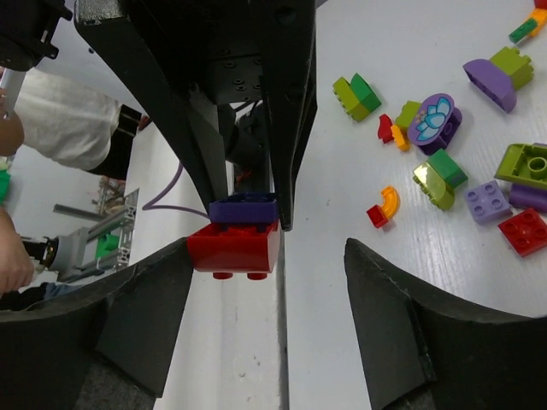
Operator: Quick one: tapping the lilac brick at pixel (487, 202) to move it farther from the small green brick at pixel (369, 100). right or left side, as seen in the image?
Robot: left
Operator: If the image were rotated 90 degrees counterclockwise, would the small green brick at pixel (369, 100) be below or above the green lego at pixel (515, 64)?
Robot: below
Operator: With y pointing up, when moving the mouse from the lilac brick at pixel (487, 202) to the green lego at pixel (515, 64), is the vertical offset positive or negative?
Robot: positive
